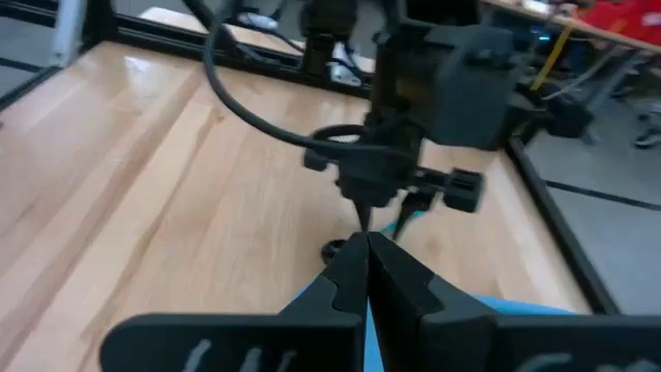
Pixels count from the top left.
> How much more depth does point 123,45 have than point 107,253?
24.4 cm.
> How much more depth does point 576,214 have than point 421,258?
147.5 cm.
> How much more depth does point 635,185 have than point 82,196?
187.5 cm.
